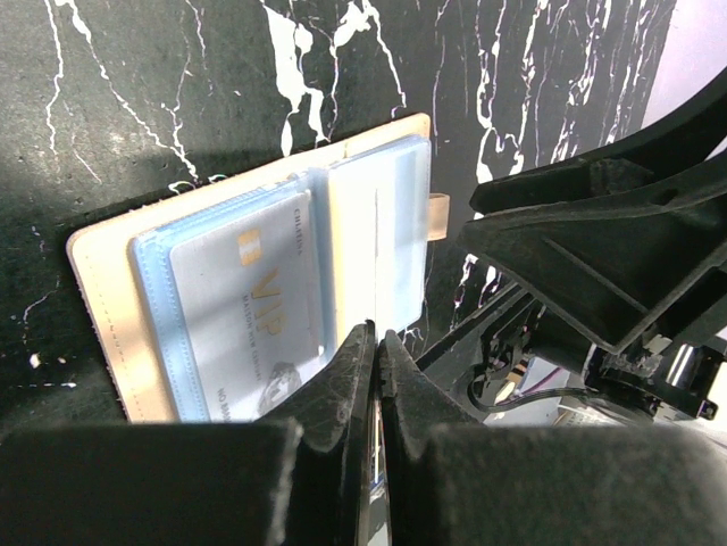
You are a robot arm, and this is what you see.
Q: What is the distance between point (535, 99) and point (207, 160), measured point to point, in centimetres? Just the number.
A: 24.2
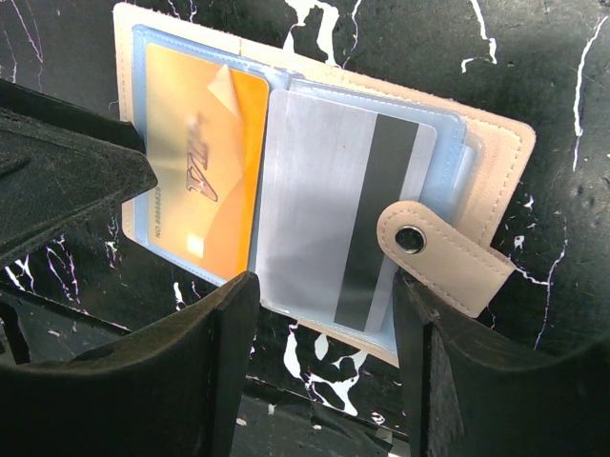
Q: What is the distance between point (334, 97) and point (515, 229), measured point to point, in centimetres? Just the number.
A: 7.2
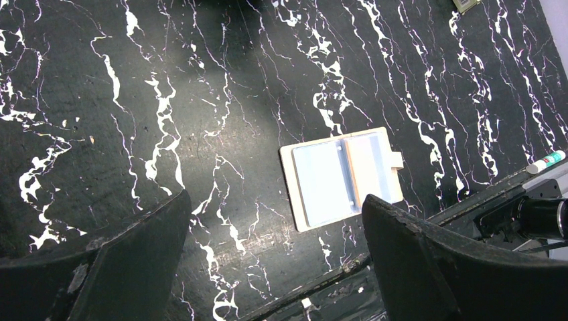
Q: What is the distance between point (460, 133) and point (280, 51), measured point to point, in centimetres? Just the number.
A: 30.8
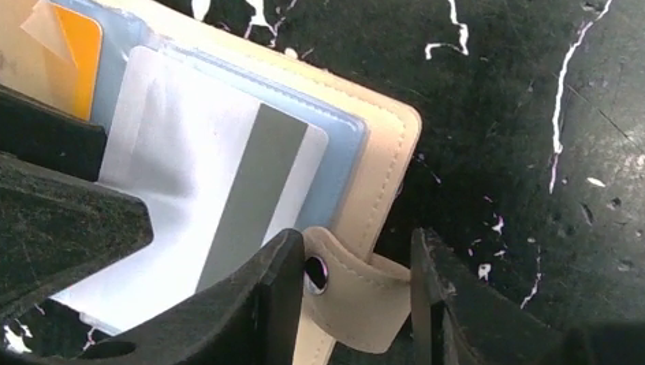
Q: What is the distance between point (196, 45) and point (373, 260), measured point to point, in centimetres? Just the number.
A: 7.2
